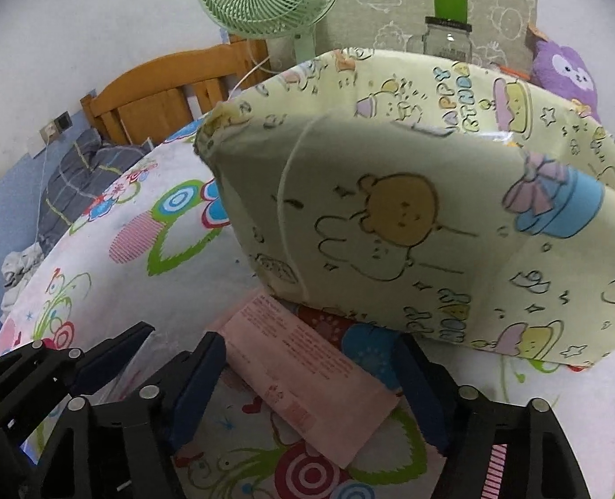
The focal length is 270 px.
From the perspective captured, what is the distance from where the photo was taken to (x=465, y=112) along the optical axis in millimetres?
150

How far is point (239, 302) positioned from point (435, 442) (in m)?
0.12

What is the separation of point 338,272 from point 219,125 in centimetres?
5.8

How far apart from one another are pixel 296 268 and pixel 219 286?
77 millimetres

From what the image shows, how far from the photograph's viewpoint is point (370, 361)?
4.51 inches

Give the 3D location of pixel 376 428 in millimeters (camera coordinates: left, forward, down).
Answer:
(-29, 94, 74)

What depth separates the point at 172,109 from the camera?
2.250 feet

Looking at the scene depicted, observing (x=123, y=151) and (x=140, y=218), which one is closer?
(x=140, y=218)

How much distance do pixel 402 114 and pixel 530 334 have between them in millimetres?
161

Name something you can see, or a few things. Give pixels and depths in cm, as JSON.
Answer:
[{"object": "flat pink packet", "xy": [310, 379], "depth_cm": 10.9}]

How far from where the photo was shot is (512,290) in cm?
6.6

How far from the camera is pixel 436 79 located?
0.467 feet

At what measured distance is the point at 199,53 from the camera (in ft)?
1.68

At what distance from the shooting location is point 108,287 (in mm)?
165

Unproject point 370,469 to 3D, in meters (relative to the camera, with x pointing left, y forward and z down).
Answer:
(-0.026, 0.082, 0.088)

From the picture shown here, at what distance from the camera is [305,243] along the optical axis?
0.267 ft

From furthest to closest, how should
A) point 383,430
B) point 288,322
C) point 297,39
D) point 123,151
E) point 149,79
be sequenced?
point 123,151, point 149,79, point 297,39, point 288,322, point 383,430

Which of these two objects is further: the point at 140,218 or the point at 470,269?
the point at 140,218
